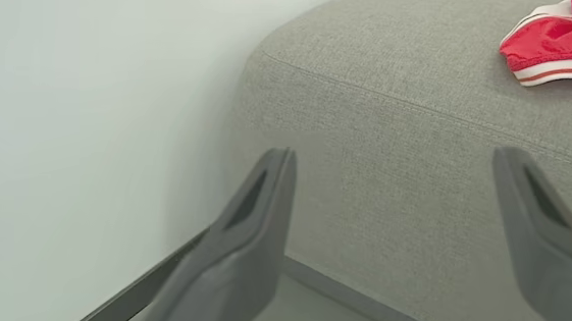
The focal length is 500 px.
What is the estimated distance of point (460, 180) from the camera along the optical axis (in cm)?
38.5

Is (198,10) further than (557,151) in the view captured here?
Yes

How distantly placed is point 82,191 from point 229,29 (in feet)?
0.736

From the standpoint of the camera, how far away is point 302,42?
484mm

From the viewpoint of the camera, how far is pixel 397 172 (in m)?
0.417

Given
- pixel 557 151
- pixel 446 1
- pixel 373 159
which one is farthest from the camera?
pixel 446 1

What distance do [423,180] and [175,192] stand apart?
335 millimetres

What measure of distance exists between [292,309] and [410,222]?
0.272 meters

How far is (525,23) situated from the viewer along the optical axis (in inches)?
15.23

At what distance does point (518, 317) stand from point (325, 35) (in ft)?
1.015

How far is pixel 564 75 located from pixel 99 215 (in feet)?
1.535

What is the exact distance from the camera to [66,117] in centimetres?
48.8

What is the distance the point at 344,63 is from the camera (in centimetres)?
44.8

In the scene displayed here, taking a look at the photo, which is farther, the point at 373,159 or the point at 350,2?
the point at 350,2

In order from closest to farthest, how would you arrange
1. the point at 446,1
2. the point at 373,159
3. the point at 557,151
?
1. the point at 557,151
2. the point at 373,159
3. the point at 446,1

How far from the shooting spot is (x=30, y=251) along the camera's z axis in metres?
0.521

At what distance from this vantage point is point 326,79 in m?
0.448

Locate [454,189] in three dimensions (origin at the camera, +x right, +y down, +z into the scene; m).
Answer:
(0.134, 0.025, 0.390)

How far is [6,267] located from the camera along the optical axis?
508 millimetres

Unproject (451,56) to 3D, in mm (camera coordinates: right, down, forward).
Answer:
(146, -91, 422)

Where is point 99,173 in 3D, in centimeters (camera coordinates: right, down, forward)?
(-17.8, 1.1, 54.1)

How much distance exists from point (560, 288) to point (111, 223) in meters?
0.551

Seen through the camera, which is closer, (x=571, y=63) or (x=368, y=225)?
(x=571, y=63)
